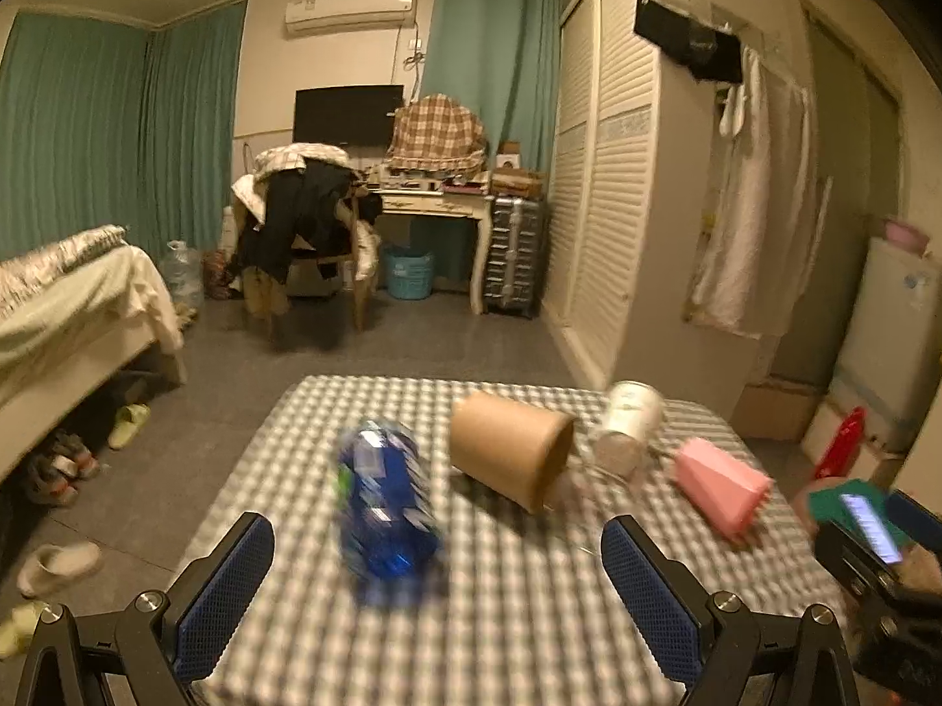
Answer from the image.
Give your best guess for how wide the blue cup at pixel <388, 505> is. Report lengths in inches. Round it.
2 in

